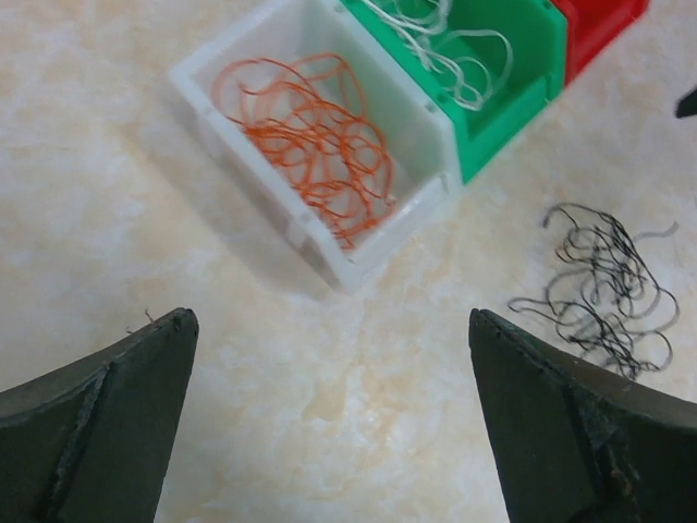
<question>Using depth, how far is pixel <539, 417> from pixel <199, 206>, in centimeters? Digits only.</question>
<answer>30.3</answer>
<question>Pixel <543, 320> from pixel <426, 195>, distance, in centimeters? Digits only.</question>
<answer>14.9</answer>
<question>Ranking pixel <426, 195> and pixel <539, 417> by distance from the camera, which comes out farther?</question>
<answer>pixel <426, 195></answer>
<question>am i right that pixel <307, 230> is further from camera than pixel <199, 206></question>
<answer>No</answer>
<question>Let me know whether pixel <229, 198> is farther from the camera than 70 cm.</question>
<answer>No</answer>
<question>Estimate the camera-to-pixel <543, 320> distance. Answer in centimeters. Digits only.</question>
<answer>38.7</answer>
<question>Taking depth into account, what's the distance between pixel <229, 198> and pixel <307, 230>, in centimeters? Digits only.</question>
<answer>10.1</answer>
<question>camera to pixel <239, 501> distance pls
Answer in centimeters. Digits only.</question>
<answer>32.8</answer>
